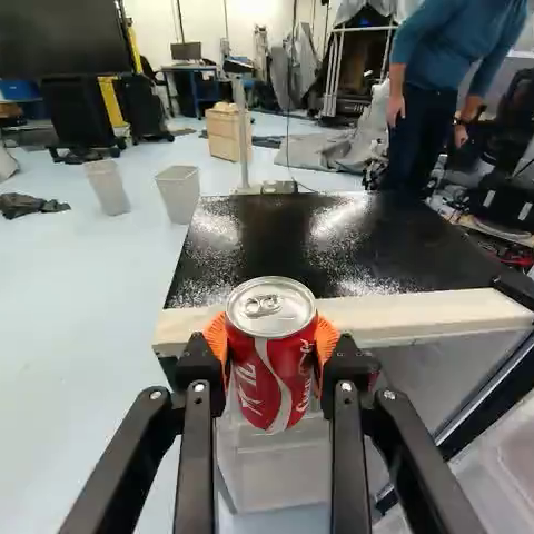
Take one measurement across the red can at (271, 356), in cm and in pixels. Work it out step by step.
Physical size ≈ 12.0 cm
Opposite edges: (271, 277), (271, 432)
Size in pixels = 432 - 277 = 155 px
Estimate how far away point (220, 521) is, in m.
0.766
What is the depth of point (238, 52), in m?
6.423
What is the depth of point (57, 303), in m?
1.452
